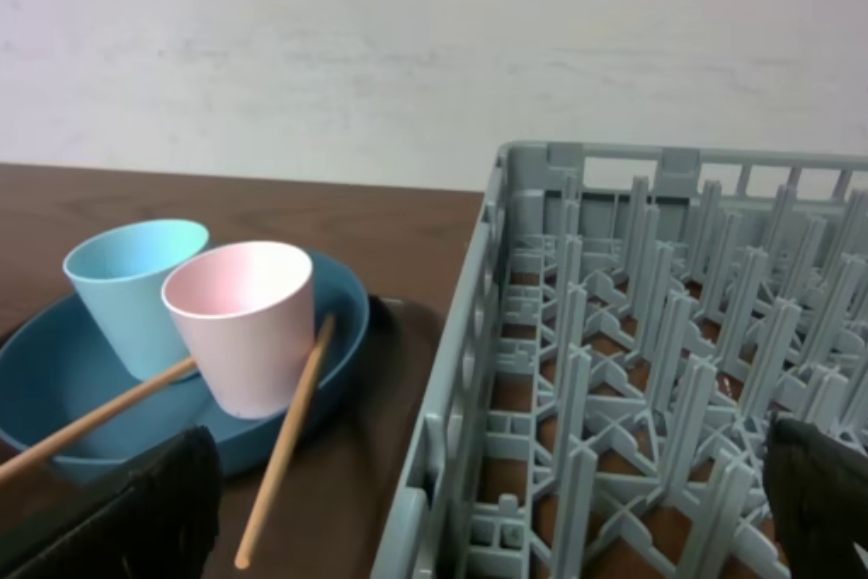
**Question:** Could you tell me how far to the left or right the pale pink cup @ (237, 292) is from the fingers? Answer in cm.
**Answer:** left 14.6 cm

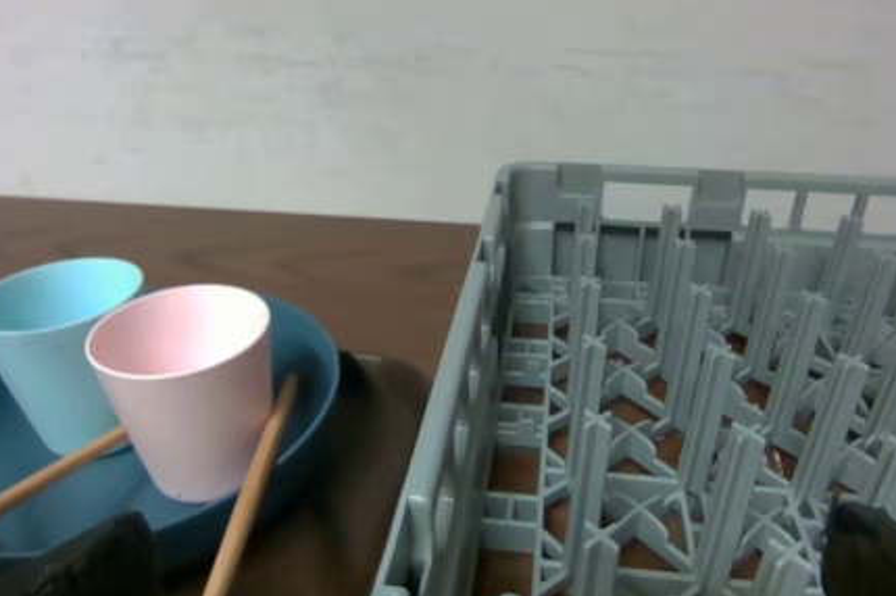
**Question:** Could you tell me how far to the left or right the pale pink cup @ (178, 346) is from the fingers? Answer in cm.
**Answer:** left 14.6 cm

